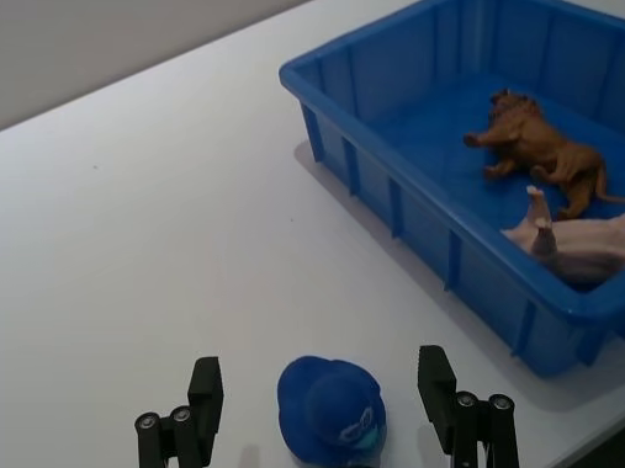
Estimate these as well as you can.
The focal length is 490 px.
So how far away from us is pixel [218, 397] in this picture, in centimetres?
17.7 centimetres
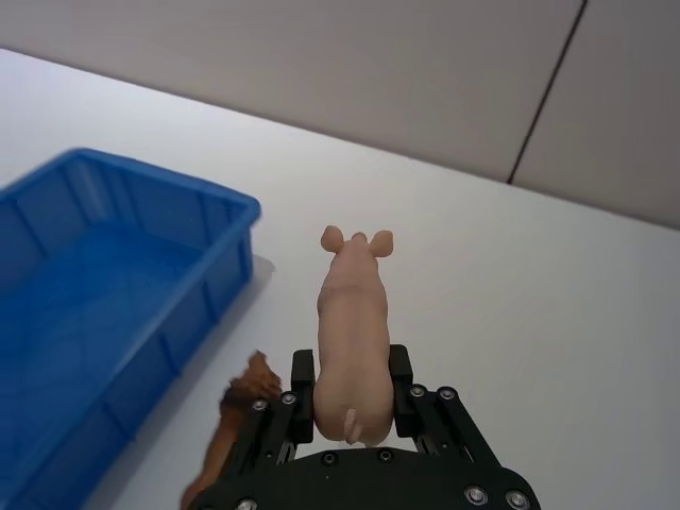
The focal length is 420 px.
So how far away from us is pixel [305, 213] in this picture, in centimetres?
42.5 centimetres
